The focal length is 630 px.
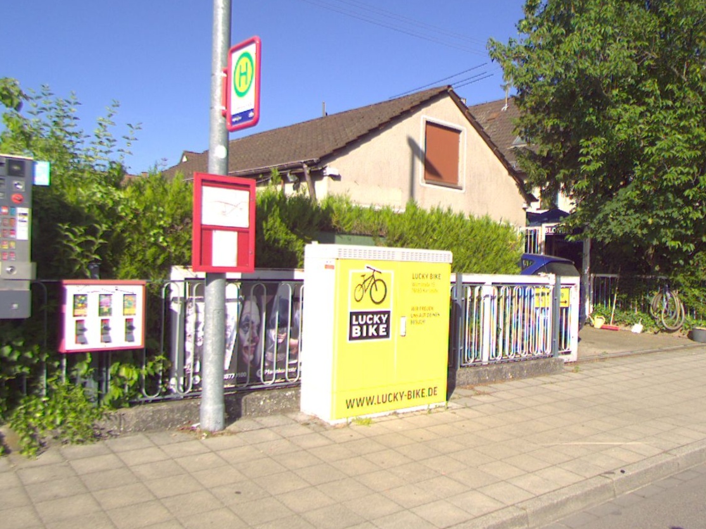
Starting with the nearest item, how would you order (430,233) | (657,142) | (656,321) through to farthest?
(430,233), (657,142), (656,321)

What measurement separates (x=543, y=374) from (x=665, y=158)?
196 inches

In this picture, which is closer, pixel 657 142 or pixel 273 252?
pixel 273 252

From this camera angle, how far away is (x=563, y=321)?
10.3m

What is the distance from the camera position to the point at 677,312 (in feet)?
42.4

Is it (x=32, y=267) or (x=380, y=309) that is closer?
(x=32, y=267)

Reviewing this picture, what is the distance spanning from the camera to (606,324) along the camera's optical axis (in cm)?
1386

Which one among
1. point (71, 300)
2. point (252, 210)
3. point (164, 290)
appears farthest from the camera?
point (252, 210)

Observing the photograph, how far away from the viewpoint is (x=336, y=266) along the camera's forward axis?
17.8 feet

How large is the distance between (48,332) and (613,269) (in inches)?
501

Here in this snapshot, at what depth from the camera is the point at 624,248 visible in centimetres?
1344

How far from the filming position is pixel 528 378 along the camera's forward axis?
7.52 m

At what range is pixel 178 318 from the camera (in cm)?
543

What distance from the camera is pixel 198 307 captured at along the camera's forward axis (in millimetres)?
5523

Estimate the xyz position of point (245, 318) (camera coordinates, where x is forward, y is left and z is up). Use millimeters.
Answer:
(5865, 976, -482)

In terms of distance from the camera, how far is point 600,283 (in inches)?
572

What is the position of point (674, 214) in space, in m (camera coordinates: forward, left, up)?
(11.68, -6.19, 0.94)

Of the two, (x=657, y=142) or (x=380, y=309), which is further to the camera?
(x=657, y=142)

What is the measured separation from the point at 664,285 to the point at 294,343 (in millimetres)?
10291

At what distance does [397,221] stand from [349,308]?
1.82 m

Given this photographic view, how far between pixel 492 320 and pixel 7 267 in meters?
5.24

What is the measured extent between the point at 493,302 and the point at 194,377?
3976 millimetres

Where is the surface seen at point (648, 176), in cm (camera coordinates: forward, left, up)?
(1201, -583, 168)
